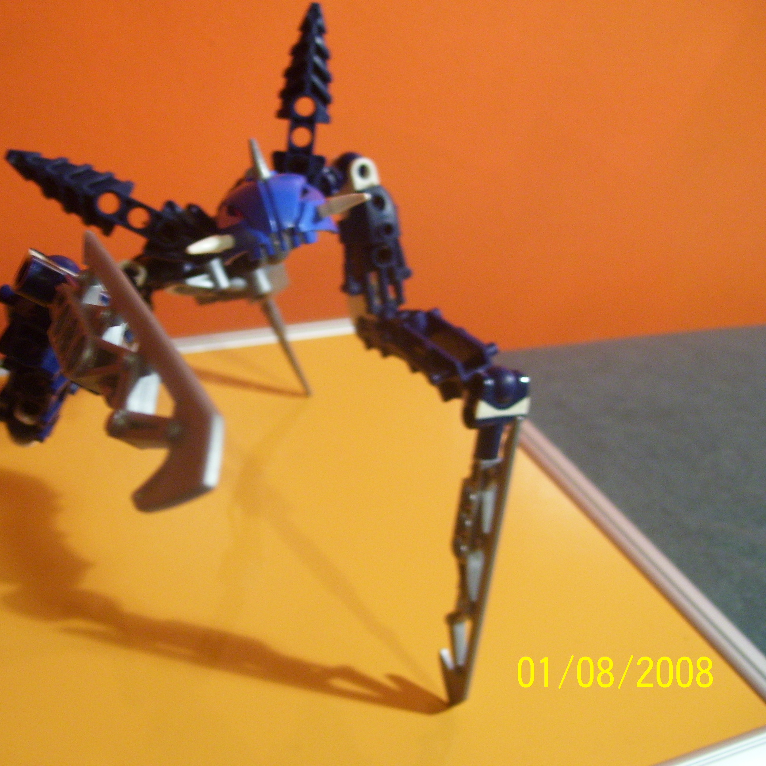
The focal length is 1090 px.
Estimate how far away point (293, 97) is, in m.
0.280
